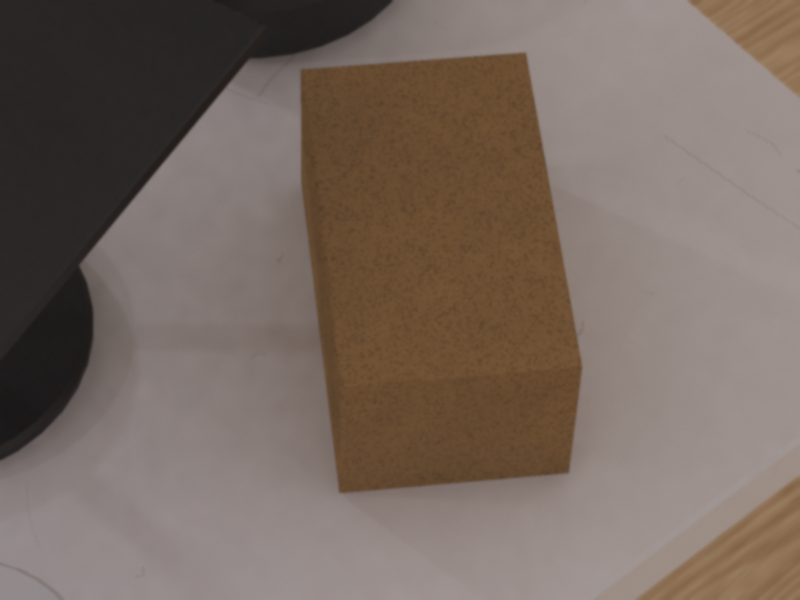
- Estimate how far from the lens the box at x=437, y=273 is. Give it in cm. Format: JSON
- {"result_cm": 107.5}
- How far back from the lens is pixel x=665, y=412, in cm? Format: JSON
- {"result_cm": 112.8}
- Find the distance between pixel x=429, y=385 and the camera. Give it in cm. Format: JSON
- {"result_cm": 105.4}
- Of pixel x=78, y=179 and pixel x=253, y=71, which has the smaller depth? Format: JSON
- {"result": "pixel x=78, y=179"}
